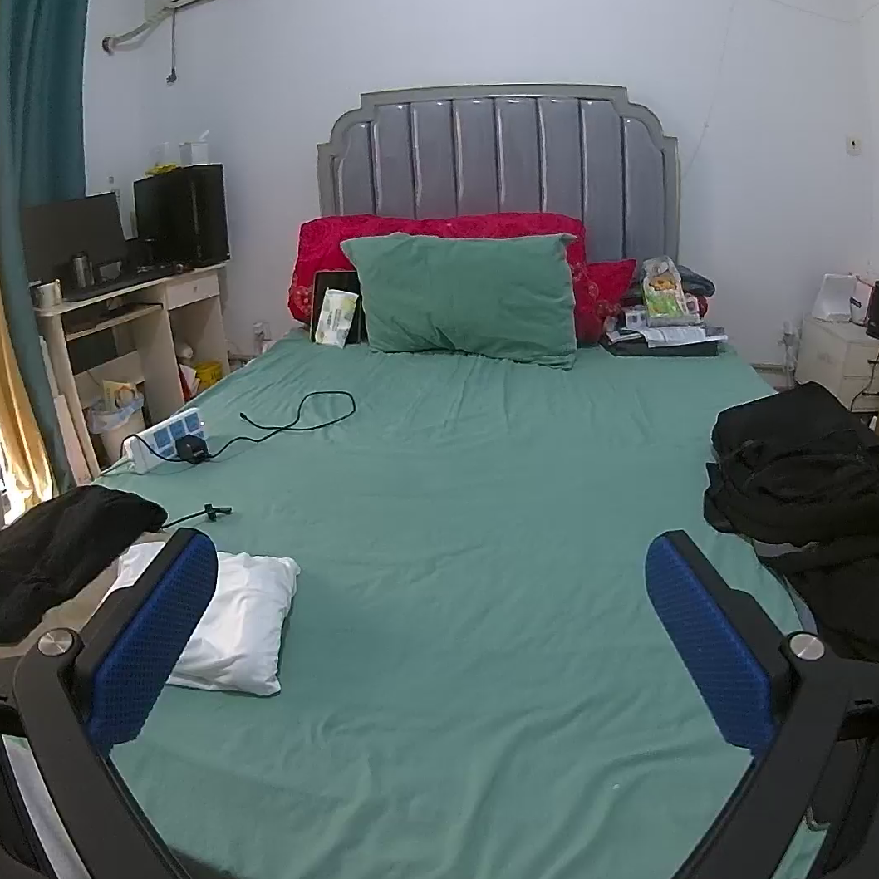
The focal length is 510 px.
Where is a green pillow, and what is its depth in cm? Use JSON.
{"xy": [493, 298], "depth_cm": 135.6}
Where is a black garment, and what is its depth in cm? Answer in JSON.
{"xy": [46, 557], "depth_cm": 50.1}
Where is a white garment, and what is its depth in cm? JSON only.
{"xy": [230, 651], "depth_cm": 44.1}
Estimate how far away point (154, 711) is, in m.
0.40
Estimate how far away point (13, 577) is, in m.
0.44
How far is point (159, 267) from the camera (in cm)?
184.8
